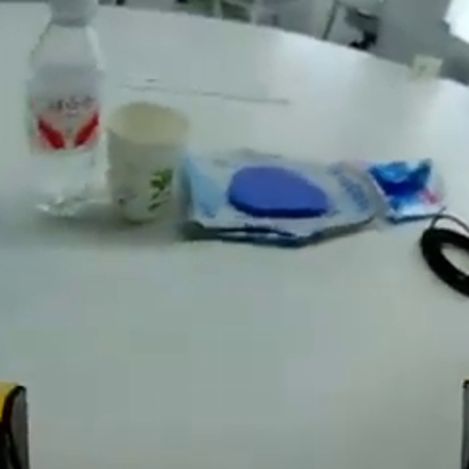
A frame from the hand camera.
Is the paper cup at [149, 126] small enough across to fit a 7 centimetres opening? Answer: yes
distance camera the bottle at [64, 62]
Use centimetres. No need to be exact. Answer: 24 centimetres
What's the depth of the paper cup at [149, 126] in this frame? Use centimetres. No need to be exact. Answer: 32 centimetres
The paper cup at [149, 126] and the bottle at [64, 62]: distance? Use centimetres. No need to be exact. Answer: 10 centimetres
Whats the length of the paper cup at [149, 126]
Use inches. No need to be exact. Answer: 4 inches
